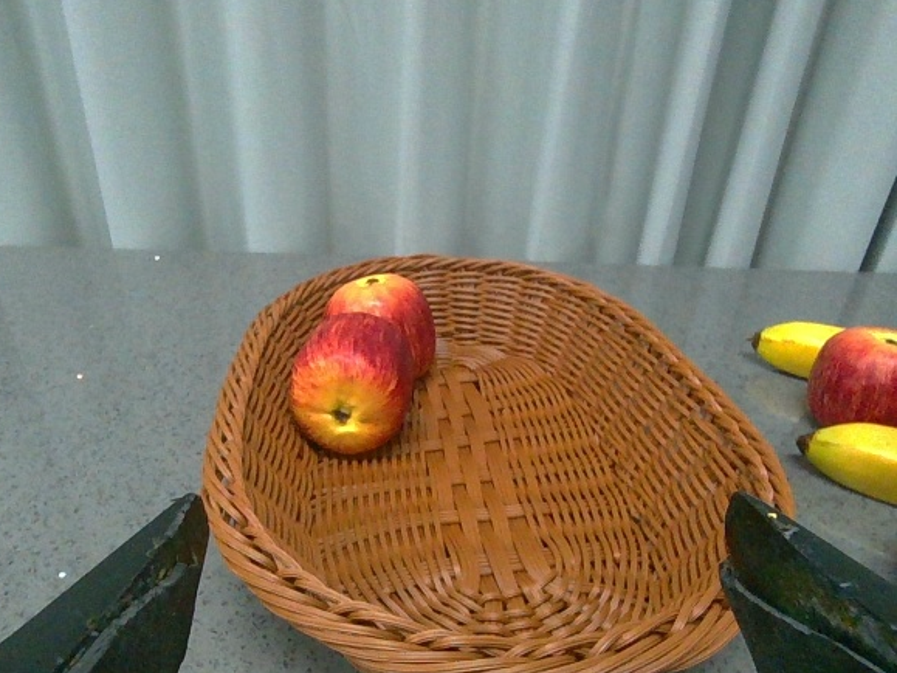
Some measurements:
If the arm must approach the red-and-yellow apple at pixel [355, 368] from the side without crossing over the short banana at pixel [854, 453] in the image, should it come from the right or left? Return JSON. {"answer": "left"}
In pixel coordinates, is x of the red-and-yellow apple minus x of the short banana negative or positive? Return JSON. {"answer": "negative"}
